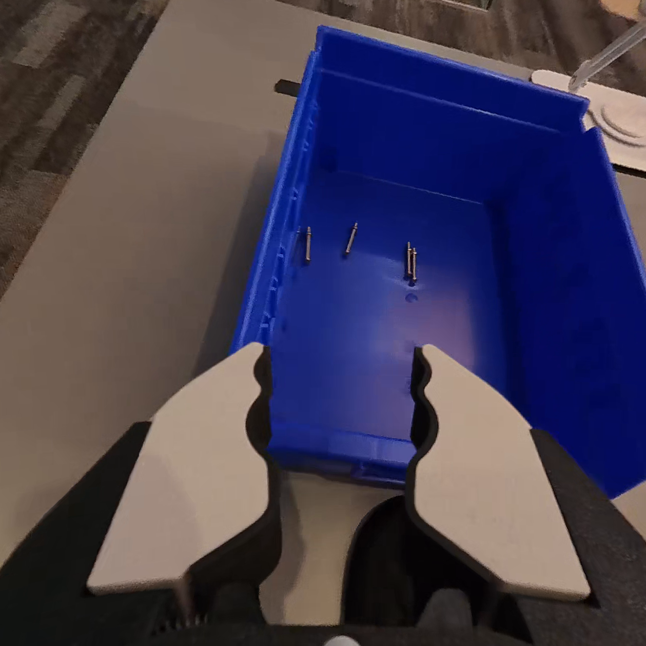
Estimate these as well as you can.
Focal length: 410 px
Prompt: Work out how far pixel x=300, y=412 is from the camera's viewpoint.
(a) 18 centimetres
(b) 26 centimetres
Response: (b)

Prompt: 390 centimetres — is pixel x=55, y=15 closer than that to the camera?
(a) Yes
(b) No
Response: (a)

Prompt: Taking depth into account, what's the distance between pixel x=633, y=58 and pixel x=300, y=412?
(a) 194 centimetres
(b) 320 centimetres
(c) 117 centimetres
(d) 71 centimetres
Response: (b)

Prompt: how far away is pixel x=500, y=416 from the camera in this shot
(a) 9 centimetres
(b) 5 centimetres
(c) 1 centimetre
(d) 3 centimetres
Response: (a)

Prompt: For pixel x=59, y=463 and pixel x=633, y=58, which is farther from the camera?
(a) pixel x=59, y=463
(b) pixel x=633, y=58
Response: (b)

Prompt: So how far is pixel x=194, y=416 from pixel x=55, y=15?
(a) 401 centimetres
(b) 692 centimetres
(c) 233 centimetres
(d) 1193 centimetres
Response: (c)

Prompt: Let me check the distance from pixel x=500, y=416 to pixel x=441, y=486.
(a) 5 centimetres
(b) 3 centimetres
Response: (b)

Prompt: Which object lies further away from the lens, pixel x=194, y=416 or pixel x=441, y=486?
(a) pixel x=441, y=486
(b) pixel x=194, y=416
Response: (b)

